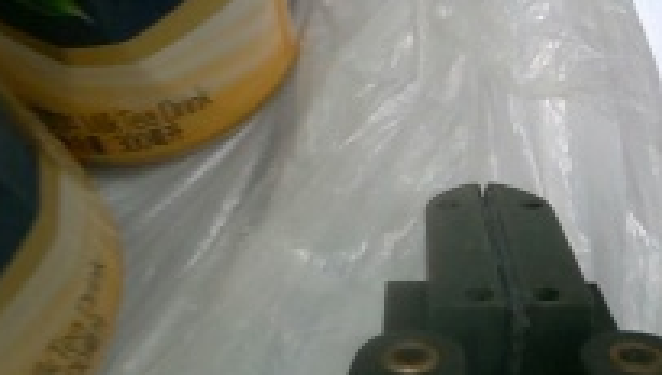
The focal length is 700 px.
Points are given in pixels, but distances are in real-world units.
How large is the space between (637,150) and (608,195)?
0.040 feet

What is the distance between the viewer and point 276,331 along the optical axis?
0.390 feet

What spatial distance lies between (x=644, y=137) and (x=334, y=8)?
8.1 centimetres

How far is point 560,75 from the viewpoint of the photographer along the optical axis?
139 mm

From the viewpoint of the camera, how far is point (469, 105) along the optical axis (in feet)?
0.46

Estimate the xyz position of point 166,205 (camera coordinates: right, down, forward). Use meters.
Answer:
(-0.033, 0.004, 0.148)

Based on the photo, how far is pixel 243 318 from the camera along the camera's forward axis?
123mm

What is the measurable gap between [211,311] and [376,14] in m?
0.08

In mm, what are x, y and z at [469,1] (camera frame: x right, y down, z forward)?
(32, -43, 160)

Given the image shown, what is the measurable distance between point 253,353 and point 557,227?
2.11 inches

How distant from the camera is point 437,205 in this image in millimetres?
106

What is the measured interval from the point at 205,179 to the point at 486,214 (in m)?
0.07

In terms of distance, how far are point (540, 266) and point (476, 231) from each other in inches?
0.47

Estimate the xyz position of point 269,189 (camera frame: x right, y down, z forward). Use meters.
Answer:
(-0.012, 0.000, 0.143)

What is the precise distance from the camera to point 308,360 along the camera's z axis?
0.369 ft

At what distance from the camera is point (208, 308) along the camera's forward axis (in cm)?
12.7

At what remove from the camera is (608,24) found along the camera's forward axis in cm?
14.9

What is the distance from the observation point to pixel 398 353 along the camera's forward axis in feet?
0.23
